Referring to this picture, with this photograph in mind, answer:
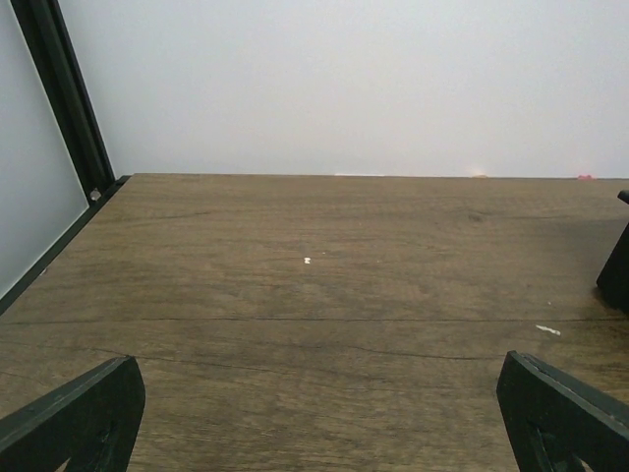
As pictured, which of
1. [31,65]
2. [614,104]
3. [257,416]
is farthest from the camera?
[614,104]

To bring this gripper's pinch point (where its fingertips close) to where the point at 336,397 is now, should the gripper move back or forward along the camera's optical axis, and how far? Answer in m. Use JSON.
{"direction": "forward", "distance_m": 0.125}

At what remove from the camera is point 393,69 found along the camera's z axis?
41.1cm

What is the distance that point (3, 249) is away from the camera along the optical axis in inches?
13.29

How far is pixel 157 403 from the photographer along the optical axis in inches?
8.53

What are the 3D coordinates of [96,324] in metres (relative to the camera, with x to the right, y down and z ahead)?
(-0.154, 0.059, 0.265)

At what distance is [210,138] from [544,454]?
450 millimetres

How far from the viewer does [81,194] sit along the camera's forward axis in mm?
450

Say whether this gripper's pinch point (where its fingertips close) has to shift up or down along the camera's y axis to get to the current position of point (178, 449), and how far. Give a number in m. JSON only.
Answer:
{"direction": "down", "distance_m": 0.073}

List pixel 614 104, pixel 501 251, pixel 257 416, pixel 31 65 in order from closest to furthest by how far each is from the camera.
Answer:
pixel 257 416
pixel 501 251
pixel 31 65
pixel 614 104

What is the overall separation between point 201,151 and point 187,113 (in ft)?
0.157

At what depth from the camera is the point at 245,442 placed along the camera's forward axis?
0.198 meters

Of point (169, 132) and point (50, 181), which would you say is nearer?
point (50, 181)

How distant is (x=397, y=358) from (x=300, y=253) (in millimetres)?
130

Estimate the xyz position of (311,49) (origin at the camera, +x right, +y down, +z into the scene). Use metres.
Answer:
(-0.008, -0.198, 0.400)

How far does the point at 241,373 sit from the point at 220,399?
2.0 centimetres

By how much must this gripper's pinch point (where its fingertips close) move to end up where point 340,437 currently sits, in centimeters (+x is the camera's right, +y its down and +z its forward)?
(1.1, 6.9, 10.6)

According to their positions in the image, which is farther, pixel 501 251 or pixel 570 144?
pixel 570 144

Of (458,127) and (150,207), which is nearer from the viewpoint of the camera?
(150,207)

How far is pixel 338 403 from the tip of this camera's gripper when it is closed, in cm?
13.5

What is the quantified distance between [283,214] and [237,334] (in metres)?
0.158

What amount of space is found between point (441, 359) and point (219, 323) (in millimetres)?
150

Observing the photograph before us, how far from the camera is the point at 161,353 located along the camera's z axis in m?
0.246

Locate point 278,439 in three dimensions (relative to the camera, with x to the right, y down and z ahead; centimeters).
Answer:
(-2.1, 10.4, 20.0)

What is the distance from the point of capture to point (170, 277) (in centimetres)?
30.7

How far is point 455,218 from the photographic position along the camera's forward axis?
1.249 feet

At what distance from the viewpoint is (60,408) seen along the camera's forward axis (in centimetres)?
6.8
